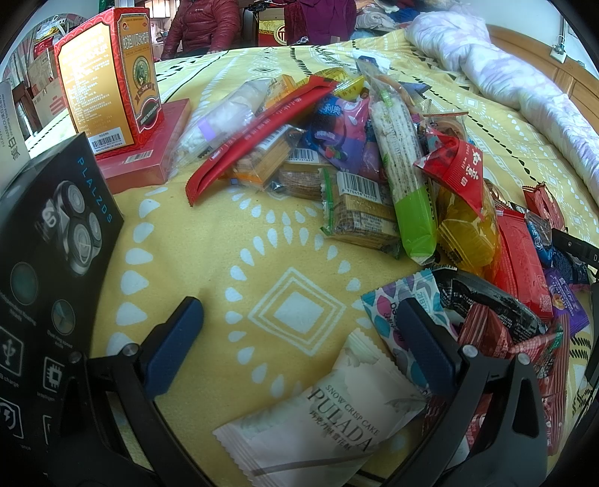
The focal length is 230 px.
Determine whether the surface at (339, 388) is positioned at a distance of less than 4 centimeters from the camera.
[A] Yes
[B] No
B
Tell me the distance between the camera and the surface at (195, 186).
[A] 24.7 centimeters
[B] 14.2 centimeters
B
What is the depth value of the surface at (426, 298)?
[A] 4.6 centimeters
[B] 2.2 centimeters
[C] 9.7 centimeters
[D] 1.0 centimeters
C
Which is the more faraway one, the surface at (108, 315) or the surface at (154, 113)?
[A] the surface at (108, 315)
[B] the surface at (154, 113)
B
Is the surface at (257, 340) located more distant from the camera compared to the surface at (304, 194)?
[A] No
[B] Yes
A
